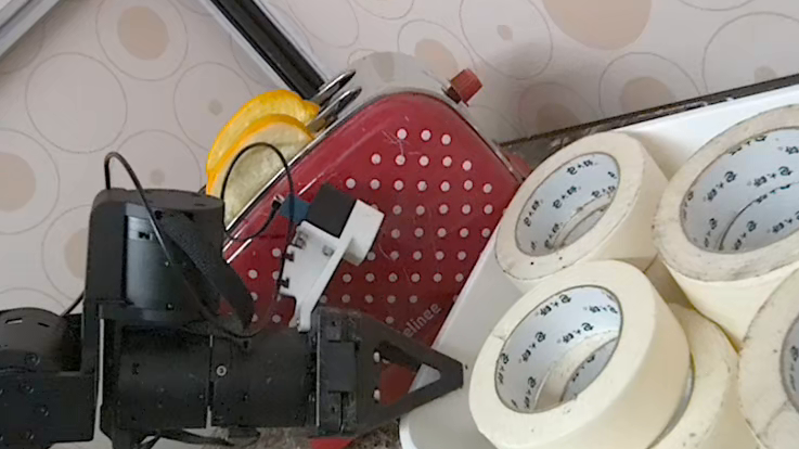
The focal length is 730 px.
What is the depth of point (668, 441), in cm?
34.1
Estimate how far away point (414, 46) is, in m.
0.80
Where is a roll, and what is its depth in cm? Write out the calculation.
Position in the image: (572, 423)
Edge pixels: (491, 443), (668, 308)
Apparent size = √((668 - 491)² + (443 - 308)²) = 223 px
Physical size ≈ 10.9 cm
Distance = focal length × physical size / apparent size = 730 × 10.9 / 223 = 35.7 cm
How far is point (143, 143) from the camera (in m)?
0.85
